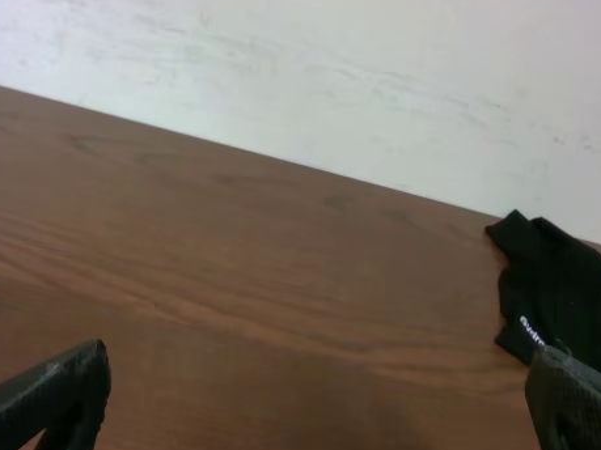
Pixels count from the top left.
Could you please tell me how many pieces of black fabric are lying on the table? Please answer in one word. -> One
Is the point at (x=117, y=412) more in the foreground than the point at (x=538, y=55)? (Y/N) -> Y
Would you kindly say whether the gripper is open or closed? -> The gripper is open.
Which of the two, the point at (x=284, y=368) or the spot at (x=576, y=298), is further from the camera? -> the spot at (x=576, y=298)
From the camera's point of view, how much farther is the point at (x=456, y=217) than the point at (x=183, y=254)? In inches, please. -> about 7.5 inches
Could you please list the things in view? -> In view are a brown wooden surface, a white wall, a black piece of cloth with a small white mark, and two dark gripper fingers.
